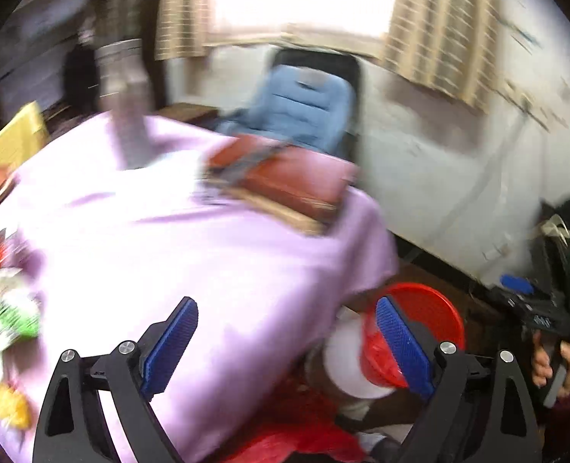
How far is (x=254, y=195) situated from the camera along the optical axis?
228 mm

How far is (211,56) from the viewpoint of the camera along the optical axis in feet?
3.569

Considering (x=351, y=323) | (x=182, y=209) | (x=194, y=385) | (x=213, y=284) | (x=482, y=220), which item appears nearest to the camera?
(x=194, y=385)

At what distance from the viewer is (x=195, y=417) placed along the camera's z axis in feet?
0.360

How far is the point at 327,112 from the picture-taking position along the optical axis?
2.734 feet

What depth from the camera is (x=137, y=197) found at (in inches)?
10.05

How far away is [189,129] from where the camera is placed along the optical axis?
1.270 feet

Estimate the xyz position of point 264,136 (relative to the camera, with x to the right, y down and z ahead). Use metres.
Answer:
(-0.090, -0.421, 0.979)

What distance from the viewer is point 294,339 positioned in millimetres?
177

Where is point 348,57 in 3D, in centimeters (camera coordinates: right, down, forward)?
(25.0, -69.1, 72.3)

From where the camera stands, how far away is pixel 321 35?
29.00 inches

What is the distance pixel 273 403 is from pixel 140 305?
261 millimetres

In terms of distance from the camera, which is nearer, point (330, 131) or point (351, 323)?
point (351, 323)

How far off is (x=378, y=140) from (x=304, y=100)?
35.4 centimetres

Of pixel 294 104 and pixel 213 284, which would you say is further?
pixel 294 104

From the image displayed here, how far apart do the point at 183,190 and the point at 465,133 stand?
0.942m

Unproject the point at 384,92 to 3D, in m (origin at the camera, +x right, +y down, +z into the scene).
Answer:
(0.392, -0.549, 0.753)

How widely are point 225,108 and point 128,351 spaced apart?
4.945 ft

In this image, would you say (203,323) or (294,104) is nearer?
(203,323)

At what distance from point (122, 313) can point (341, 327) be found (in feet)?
1.539

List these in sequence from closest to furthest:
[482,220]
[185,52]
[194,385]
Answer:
[194,385]
[482,220]
[185,52]

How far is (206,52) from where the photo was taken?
107.5cm

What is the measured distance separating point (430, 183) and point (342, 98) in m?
0.513
